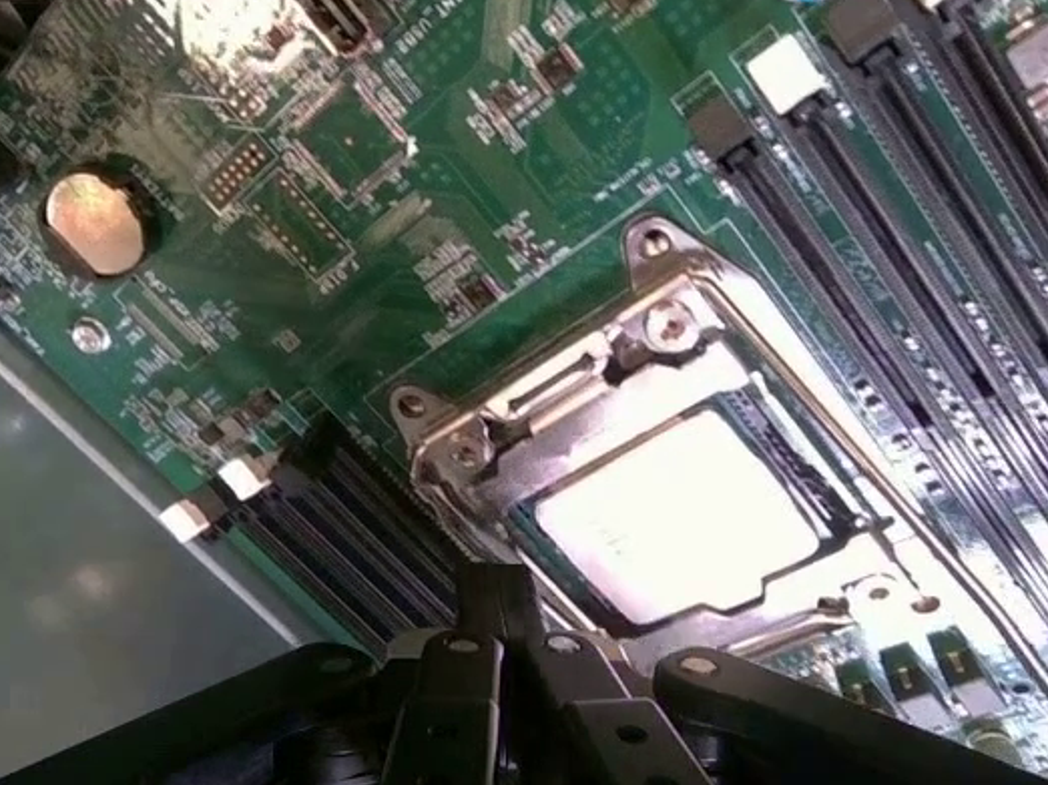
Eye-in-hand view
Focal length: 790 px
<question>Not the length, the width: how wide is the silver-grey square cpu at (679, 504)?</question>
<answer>Around 0.042 m, I'd say.</answer>
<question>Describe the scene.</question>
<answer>A black gripper reaches in from the bottom over a green circuit board. A processor sits in a socket near the middle, with long dark memory slots on both sides of it. A round coin-like battery is on the left, and a plain grey surface shows at the lower left.</answer>
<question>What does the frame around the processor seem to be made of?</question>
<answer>It seems to be made of shiny metal.</answer>
